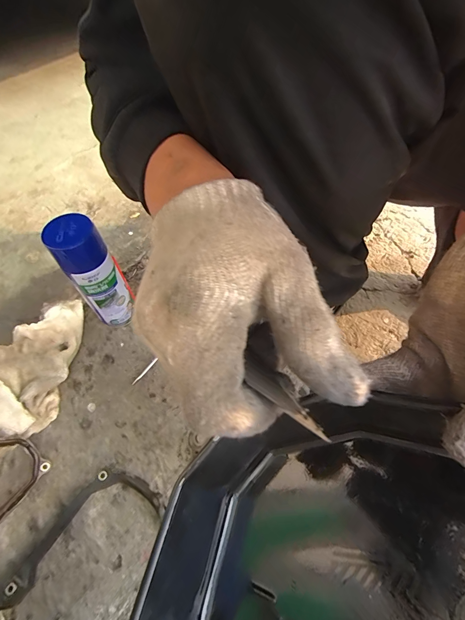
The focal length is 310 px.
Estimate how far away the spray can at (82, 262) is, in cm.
46.0
